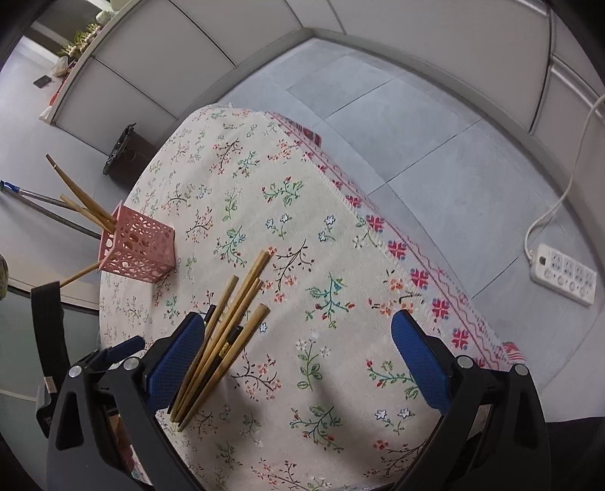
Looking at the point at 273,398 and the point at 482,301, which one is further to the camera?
the point at 482,301

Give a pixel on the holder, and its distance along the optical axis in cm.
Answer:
(138, 247), 24.7 cm

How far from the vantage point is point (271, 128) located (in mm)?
282

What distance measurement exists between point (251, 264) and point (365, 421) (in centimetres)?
18.1

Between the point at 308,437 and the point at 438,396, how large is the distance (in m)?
0.147

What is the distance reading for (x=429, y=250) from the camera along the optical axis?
1.296 feet

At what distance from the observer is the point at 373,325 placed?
6.35 inches

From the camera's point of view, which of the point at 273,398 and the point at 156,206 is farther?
the point at 156,206

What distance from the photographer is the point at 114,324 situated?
14.25 inches

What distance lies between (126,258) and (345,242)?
260mm

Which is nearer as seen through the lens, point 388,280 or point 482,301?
point 388,280

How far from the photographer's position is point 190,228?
0.985ft

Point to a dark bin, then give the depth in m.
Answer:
(125, 155), 0.748 m

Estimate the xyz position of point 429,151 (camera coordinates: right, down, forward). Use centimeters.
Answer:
(30.1, -22.5, 43.9)

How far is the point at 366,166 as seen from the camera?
1.653ft

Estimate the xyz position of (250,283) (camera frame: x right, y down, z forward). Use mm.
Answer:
(-46, 33, 220)

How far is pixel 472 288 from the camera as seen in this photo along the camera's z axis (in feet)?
1.108

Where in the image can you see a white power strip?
[563, 274]

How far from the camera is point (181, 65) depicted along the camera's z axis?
2.373 ft

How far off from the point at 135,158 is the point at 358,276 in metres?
1.085
